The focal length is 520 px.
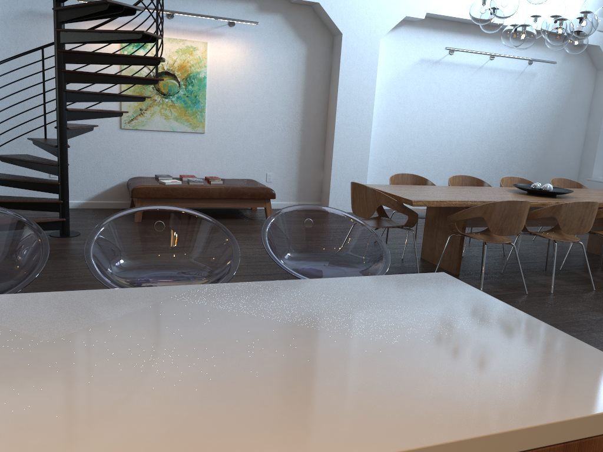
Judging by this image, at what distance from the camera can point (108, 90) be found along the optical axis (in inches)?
263

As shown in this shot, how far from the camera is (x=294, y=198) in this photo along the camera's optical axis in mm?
7902

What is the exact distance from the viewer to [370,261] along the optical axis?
2162 mm

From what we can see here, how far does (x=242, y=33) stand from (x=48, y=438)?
6.95 m

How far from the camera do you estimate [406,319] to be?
4.78 feet

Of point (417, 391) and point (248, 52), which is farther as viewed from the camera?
point (248, 52)

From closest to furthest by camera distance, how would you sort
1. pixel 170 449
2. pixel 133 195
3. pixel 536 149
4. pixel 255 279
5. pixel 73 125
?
1. pixel 170 449
2. pixel 255 279
3. pixel 73 125
4. pixel 133 195
5. pixel 536 149

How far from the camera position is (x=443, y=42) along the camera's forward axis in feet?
26.9

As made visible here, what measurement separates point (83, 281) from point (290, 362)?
3.40 meters

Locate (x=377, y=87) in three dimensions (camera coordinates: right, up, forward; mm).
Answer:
(1166, 2121, 7985)

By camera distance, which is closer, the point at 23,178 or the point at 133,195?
the point at 23,178

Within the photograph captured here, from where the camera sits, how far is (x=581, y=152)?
382 inches

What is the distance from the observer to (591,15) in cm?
477

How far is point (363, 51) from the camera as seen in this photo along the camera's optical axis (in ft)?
24.5

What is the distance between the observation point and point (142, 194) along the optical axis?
20.4 ft

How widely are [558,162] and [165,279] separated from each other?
30.7 feet

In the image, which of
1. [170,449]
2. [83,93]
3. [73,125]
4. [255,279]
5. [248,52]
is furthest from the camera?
[248,52]

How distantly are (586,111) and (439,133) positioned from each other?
3.17 metres

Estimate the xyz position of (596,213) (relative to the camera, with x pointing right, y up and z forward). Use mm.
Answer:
(2651, 114, 4697)

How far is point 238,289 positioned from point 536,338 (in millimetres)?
853

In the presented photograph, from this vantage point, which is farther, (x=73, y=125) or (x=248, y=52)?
(x=248, y=52)

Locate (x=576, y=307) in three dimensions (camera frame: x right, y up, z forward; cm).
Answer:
(227, -67, 431)

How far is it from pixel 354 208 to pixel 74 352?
153 inches
